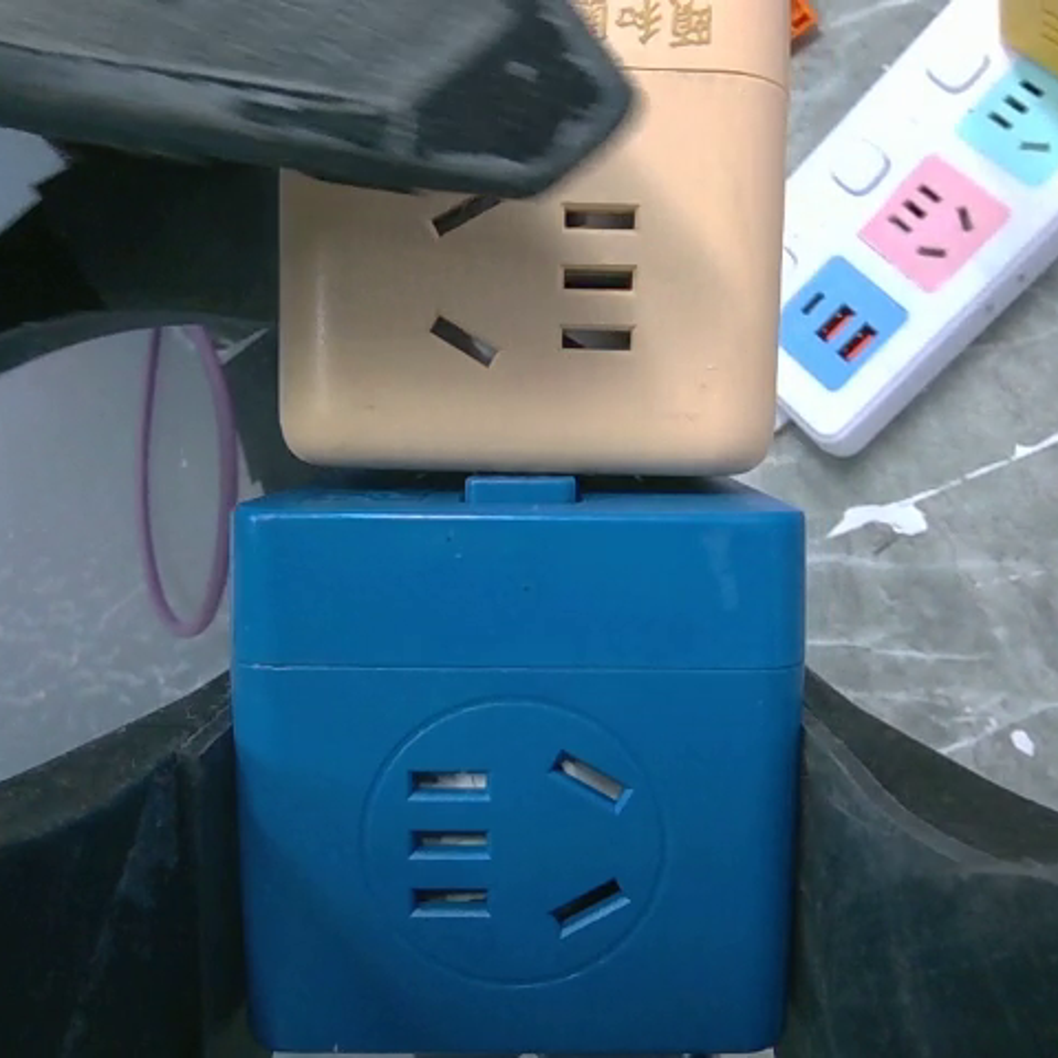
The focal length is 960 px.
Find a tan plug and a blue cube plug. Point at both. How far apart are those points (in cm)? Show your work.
Tan plug: at (523, 336), depth ≈ 10.0 cm
Blue cube plug: at (523, 644), depth ≈ 9.6 cm
Offset in the image plane ≈ 3.2 cm
Depth offset = 10.0 − 9.6 = 0.4 cm
Total distance = √(offset in the image plane² + depth offset²) = √(3.2² + 0.4²) = 3.2 cm
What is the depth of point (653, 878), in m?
0.097
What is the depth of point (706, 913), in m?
0.098
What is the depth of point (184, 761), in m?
0.089
